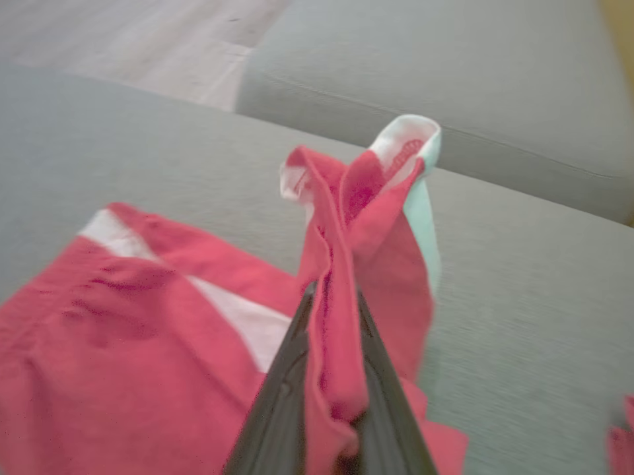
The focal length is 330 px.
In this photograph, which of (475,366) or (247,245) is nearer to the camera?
(475,366)

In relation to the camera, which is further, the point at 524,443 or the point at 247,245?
the point at 247,245

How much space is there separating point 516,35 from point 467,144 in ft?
0.659

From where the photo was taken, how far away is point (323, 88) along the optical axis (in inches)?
16.70

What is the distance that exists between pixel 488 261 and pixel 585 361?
0.088 m

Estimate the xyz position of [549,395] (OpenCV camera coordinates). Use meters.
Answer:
(0.139, 0.094, 0.180)

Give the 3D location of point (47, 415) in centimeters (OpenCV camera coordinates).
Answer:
(-12.7, 8.4, 14.6)

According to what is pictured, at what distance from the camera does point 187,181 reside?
26.4 centimetres

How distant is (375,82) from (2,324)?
42.0 centimetres

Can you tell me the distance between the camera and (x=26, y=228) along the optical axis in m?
0.231

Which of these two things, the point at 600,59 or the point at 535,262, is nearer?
the point at 535,262

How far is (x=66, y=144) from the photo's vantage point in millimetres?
287

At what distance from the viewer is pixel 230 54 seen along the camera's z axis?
1.063 meters

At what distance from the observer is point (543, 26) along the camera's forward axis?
476mm

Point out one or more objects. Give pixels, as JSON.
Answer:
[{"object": "red cloth", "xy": [334, 344]}]

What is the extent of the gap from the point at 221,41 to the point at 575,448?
1.285 metres

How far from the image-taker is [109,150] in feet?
0.933

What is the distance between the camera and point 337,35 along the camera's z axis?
45.2 centimetres
